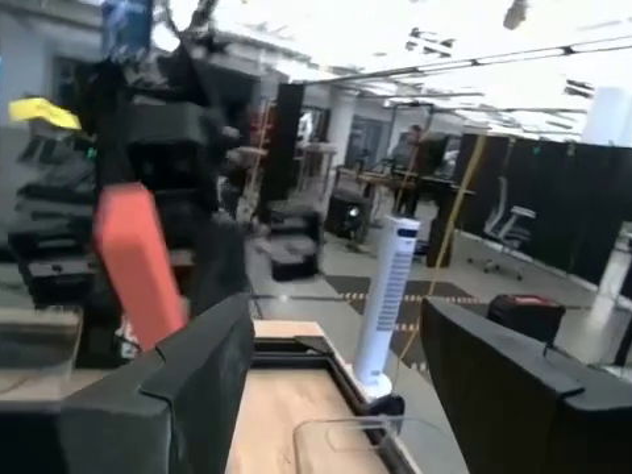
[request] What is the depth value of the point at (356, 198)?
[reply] The z-distance from the camera to the point at (356, 198) is 5.13 metres.
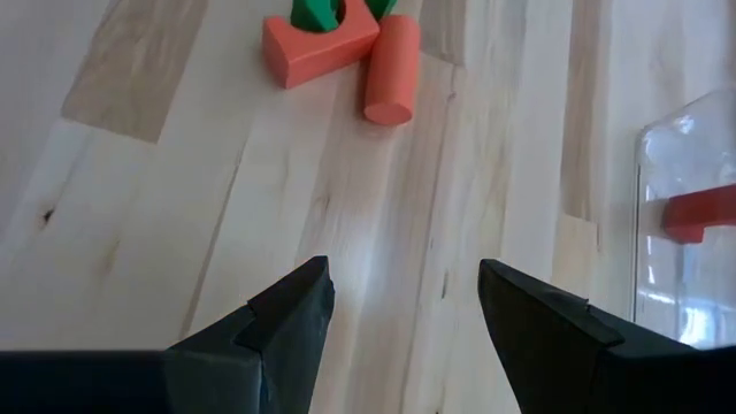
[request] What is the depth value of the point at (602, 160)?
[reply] The z-distance from the camera to the point at (602, 160) is 0.29 metres.
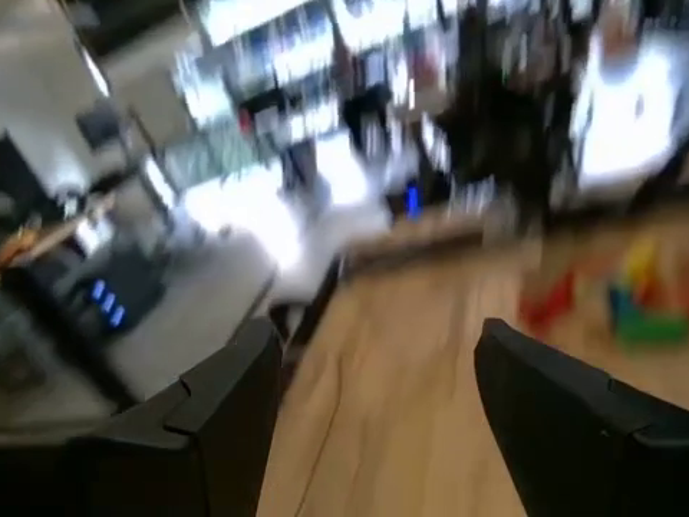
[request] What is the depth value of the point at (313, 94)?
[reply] The z-distance from the camera to the point at (313, 94) is 3.91 metres.
